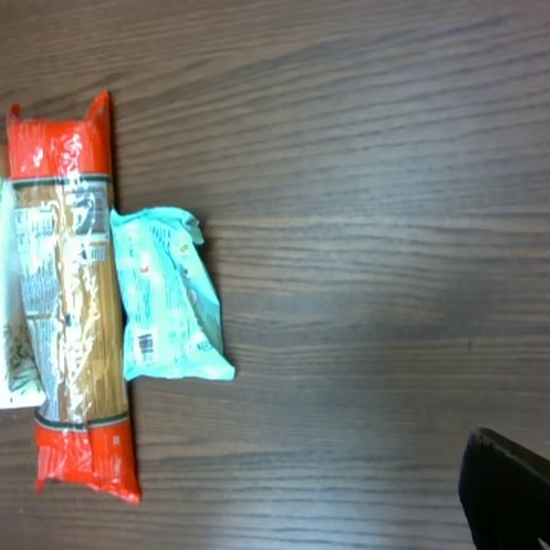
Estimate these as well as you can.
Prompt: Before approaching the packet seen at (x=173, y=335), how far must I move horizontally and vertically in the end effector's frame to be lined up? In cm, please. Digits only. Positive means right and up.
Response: -3.4, -11.7

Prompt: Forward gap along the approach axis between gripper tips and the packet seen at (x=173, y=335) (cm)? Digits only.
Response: 23.2

